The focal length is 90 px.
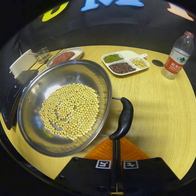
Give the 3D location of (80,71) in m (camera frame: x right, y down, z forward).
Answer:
(-0.056, -0.088, 0.242)

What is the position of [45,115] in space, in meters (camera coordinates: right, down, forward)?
(-0.159, 0.056, 0.220)

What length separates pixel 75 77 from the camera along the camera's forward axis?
0.260m

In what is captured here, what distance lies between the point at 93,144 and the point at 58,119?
0.114 m

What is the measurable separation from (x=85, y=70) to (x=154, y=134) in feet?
0.832

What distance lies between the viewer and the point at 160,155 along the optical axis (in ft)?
0.385

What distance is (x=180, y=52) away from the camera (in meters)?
0.128

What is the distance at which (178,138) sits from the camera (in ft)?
0.406

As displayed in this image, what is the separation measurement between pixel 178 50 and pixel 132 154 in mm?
307

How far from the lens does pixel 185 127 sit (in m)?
0.132

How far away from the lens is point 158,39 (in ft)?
0.935

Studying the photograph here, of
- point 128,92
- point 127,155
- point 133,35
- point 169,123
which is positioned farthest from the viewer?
point 133,35

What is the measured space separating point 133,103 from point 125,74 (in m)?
0.123

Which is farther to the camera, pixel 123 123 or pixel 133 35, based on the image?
pixel 133 35

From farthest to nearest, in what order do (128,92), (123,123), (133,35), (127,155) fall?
(133,35)
(128,92)
(123,123)
(127,155)

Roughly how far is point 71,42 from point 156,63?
57.1 centimetres

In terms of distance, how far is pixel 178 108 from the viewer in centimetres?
16.9

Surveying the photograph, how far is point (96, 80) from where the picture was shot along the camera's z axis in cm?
21.5

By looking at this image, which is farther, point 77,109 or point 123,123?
point 77,109

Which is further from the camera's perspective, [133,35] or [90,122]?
[133,35]

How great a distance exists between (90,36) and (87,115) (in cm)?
53.3

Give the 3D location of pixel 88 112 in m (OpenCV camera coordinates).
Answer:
(-0.024, 0.040, 0.206)

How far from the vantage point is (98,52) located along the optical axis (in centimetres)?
40.1
